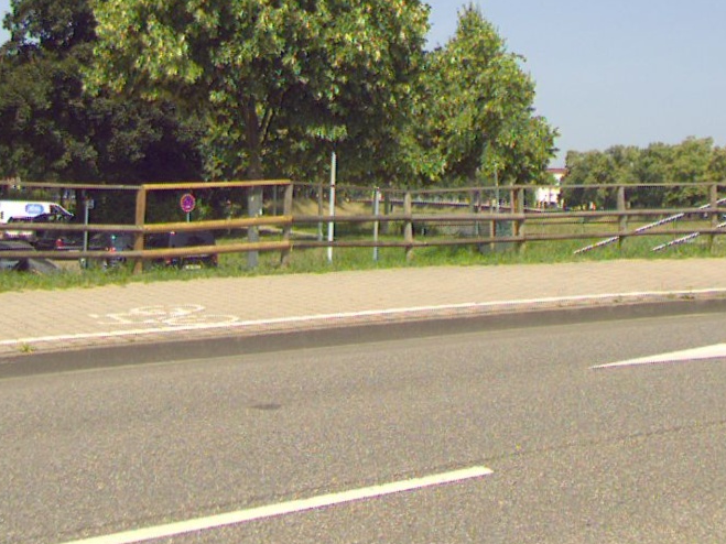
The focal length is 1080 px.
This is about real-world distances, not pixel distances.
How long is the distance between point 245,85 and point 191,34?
975 millimetres

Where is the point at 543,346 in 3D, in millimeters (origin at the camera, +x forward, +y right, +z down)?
(8980, 1373, 536)

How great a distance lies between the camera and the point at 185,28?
13981 mm

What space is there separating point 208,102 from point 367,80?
2507 millimetres

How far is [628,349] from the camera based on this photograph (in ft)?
28.9

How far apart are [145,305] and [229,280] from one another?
183 centimetres

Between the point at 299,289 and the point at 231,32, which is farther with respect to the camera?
the point at 231,32

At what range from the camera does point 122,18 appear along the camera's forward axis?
1387cm

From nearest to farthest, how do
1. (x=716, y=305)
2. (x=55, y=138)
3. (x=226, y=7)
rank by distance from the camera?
(x=716, y=305)
(x=226, y=7)
(x=55, y=138)

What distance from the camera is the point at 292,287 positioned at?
1097 cm

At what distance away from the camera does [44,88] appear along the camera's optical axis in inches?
1683

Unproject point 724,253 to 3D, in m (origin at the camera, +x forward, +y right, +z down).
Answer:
(16.20, 4.96, -0.29)

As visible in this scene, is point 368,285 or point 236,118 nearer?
point 368,285

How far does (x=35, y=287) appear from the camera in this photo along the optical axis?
10596 mm

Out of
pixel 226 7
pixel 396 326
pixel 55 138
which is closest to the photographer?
pixel 396 326

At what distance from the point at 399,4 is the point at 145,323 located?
747 centimetres

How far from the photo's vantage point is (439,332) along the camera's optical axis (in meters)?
9.72

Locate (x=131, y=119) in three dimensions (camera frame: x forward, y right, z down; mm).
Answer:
(43319, -9485, -5934)

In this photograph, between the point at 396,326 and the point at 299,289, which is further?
the point at 299,289

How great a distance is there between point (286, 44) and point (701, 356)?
7.57 m

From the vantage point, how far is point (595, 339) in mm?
9237

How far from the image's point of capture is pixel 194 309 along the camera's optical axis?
385 inches

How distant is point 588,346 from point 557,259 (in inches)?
231
